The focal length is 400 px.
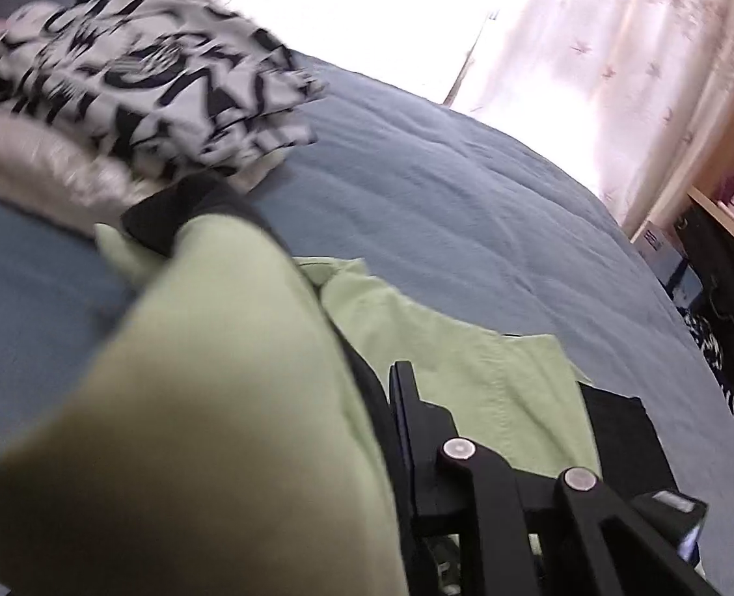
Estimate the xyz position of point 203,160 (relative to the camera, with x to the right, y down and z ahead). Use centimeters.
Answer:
(-11.2, -9.3, 24.7)

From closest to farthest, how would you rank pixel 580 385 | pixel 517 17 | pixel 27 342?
pixel 27 342 → pixel 580 385 → pixel 517 17

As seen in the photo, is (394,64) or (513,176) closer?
(513,176)

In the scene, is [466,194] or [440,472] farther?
[466,194]

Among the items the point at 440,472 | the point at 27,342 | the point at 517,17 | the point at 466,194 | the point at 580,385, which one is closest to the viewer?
the point at 440,472

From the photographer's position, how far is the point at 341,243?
41.7 centimetres

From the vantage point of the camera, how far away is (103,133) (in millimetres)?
225

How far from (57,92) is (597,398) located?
592mm

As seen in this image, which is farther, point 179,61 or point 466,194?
point 466,194

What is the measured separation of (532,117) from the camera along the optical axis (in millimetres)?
1226

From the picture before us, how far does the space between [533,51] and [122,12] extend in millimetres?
1258

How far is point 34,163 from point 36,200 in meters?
0.036

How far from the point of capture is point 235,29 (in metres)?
0.357

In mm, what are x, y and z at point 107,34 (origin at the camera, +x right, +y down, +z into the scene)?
(-253, -247, 262)

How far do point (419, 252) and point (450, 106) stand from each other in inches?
40.37

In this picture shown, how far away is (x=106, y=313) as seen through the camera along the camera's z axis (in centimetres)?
25.0

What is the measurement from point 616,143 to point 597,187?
189 millimetres

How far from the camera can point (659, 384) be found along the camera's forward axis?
0.486 m

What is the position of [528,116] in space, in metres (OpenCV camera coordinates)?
(0.572, -0.633, 1.229)

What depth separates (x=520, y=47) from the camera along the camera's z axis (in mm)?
1085

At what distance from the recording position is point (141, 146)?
0.232 meters

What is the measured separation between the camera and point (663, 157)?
1133mm

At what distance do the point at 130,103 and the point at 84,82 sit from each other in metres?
0.053
